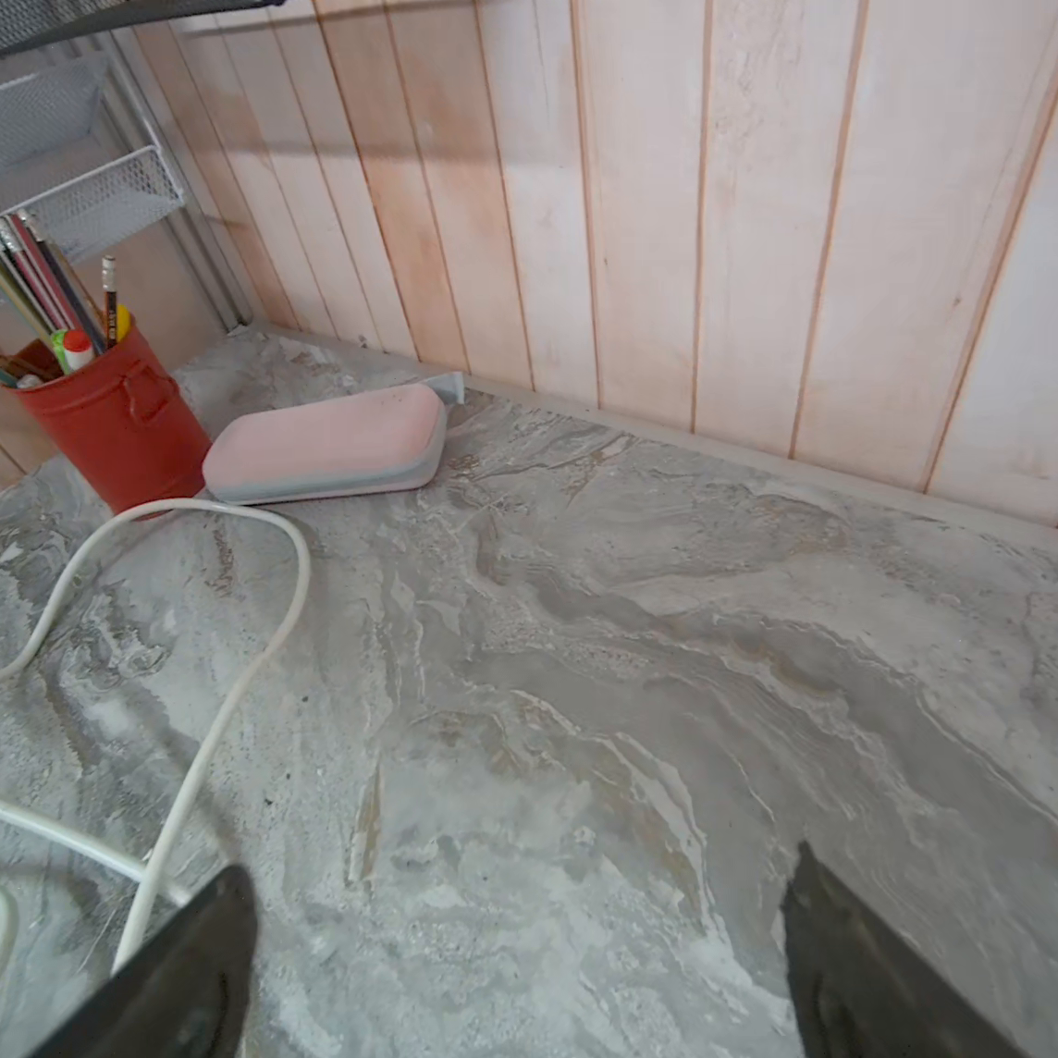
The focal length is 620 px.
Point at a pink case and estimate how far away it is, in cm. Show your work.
Position in the image: (326, 452)
Endpoints: (205, 475), (447, 428)
Size in the image = √((447 − 205)² + (475 − 428)²) = 247 px
Actual size ≈ 17.6 cm
Depth = focal length × actual size ÷ size in the image = 620 × 17.6 ÷ 247 = 44.2 cm
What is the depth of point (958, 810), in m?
0.242
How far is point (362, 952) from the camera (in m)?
0.254
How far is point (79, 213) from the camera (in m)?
0.502
